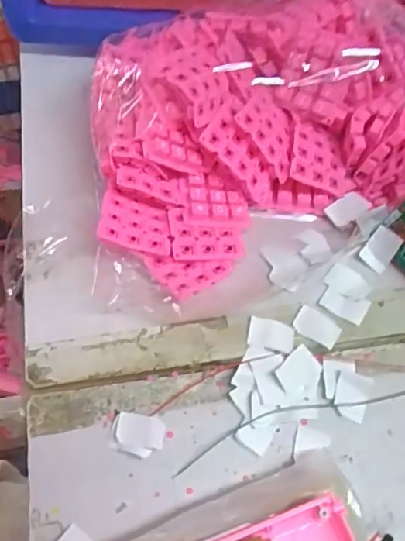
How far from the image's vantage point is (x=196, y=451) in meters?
0.330

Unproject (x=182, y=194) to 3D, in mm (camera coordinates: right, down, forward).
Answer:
(-15, -55, 390)

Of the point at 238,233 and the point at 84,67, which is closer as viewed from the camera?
the point at 238,233

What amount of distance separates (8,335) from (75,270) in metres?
0.528

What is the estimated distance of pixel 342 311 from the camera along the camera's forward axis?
37.0 cm

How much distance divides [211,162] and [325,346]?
151 mm

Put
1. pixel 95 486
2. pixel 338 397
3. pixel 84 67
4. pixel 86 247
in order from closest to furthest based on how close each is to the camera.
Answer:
pixel 95 486
pixel 338 397
pixel 86 247
pixel 84 67

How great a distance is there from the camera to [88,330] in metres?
0.355

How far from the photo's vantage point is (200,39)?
41.1 cm

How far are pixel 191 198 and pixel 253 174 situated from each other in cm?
4.7

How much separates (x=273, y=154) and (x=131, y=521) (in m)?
0.256

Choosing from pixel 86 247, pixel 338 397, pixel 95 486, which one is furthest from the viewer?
pixel 86 247

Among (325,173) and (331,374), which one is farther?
(325,173)

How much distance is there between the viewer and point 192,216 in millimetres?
383

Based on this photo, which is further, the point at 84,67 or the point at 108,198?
the point at 84,67

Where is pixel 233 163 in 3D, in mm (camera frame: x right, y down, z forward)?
(21, -74, 380)

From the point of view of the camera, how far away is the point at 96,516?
309mm

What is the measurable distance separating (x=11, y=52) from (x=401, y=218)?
97.2cm

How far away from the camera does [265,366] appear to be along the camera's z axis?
0.347m

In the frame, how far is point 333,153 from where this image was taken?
419 millimetres

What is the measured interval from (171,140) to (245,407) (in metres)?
0.186

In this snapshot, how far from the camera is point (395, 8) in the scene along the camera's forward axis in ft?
1.416

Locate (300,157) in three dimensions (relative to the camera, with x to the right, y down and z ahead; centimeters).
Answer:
(7.0, -8.1, 39.5)
